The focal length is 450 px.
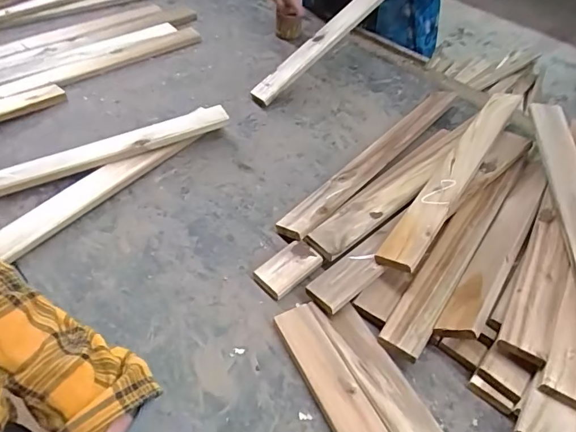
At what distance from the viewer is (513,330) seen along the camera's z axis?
517 mm

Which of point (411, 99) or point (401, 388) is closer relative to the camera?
point (401, 388)

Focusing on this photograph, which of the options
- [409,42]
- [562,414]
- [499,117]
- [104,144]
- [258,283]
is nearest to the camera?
[562,414]

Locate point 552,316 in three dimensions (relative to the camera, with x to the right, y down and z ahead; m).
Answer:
(0.308, 0.117, 0.526)

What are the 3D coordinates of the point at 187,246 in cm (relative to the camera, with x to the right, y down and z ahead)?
(-14.3, 4.3, 64.0)

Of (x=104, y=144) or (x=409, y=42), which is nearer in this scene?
(x=104, y=144)

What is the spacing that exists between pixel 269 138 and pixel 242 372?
1.408ft

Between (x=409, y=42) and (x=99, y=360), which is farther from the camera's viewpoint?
(x=409, y=42)

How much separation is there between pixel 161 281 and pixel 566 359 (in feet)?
1.60

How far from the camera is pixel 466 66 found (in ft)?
7.94

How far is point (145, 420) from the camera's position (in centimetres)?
32.0

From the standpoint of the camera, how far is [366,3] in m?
1.01

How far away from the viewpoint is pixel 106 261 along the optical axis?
611 mm

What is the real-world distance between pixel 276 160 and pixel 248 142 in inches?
2.58

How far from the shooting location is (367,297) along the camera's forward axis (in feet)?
1.93

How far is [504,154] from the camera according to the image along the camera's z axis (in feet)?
2.44

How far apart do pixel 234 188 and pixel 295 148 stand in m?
0.15

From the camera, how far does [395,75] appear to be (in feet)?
3.23

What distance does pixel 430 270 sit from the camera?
0.60 meters

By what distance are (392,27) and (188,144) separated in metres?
0.71

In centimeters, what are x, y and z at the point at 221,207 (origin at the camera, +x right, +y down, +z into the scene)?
(-10.1, -1.3, 69.2)

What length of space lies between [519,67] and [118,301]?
7.798 ft

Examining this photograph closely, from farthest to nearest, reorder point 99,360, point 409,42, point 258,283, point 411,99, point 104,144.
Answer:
point 409,42, point 411,99, point 104,144, point 258,283, point 99,360
